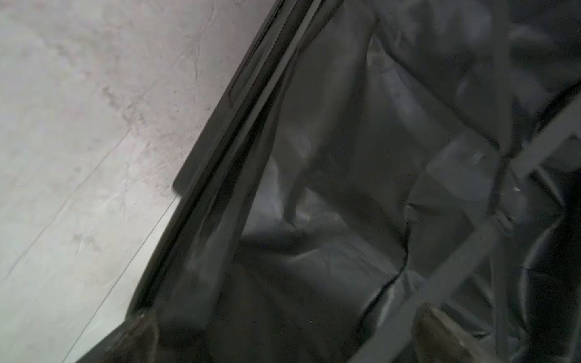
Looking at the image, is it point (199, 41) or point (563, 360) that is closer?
point (199, 41)

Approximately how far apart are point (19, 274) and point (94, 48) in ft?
0.48

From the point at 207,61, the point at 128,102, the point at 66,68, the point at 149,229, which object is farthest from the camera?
the point at 149,229

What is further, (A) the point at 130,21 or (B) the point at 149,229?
(B) the point at 149,229

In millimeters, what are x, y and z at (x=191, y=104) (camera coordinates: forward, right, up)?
(210, -78, 57)

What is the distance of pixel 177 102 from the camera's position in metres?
0.20

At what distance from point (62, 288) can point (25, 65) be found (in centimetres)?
16.7

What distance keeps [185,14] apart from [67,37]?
0.217ft

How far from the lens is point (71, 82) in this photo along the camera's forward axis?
0.13m

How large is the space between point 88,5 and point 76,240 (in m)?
0.15

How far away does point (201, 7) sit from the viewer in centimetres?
17.0

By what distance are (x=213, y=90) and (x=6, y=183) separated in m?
0.14

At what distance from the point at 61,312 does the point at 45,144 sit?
15.7 centimetres

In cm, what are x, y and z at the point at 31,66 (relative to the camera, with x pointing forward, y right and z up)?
(11.8, -11.7, 4.8)

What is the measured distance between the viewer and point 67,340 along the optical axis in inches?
9.85

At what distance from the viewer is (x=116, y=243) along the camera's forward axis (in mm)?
229

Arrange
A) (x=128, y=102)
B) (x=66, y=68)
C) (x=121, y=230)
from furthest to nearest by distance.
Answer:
1. (x=121, y=230)
2. (x=128, y=102)
3. (x=66, y=68)

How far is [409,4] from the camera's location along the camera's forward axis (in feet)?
0.78

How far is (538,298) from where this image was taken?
28.7 centimetres

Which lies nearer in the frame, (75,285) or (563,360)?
(75,285)

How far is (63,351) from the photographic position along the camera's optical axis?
25.3 centimetres

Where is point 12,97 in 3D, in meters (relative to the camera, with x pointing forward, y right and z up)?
(0.119, -0.126, 0.036)

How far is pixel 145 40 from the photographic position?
0.501 ft
